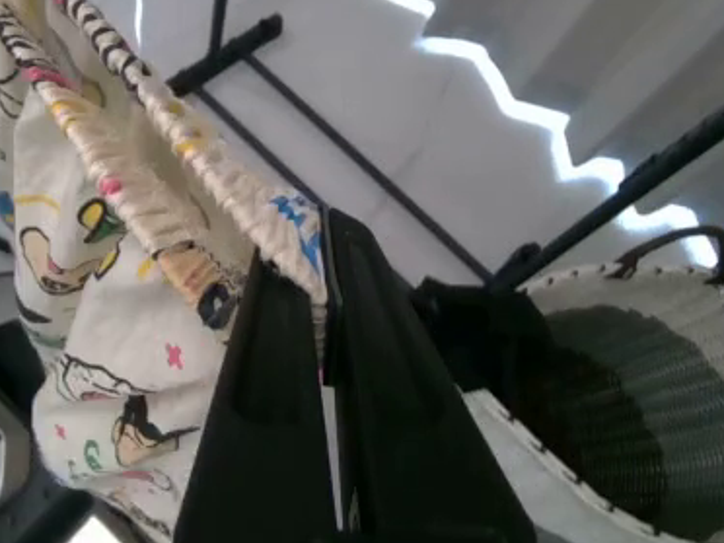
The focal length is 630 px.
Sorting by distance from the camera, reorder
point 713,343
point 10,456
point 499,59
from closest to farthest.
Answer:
point 10,456 < point 713,343 < point 499,59

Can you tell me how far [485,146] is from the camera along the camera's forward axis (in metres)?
1.415

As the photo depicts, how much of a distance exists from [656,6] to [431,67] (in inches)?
17.47

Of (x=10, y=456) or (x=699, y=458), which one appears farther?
(x=699, y=458)

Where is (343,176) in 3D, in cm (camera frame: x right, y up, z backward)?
(-4.2, 19.5, -128.4)

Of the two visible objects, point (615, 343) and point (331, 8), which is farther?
point (331, 8)

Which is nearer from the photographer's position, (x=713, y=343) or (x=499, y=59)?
(x=713, y=343)

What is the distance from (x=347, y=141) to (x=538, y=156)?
430mm

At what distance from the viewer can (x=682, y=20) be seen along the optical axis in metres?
1.201

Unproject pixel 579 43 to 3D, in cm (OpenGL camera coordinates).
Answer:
(42.9, 46.1, -133.0)

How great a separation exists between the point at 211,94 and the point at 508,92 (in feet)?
2.215

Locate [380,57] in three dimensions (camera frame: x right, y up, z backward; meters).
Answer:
(0.037, 0.483, -1.424)

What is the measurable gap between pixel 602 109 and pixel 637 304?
611 millimetres

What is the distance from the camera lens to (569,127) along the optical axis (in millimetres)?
1465

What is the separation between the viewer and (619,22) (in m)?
1.275

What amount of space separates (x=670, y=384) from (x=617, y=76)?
0.640 metres

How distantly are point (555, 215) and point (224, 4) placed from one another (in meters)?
0.799

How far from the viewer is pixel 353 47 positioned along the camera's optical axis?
1.413m

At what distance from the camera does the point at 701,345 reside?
0.964 meters

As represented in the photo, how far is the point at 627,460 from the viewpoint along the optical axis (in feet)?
3.648

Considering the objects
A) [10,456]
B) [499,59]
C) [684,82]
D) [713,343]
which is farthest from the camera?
[499,59]

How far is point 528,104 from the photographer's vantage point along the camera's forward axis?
1.475 m

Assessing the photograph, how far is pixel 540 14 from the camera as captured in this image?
1.357 metres
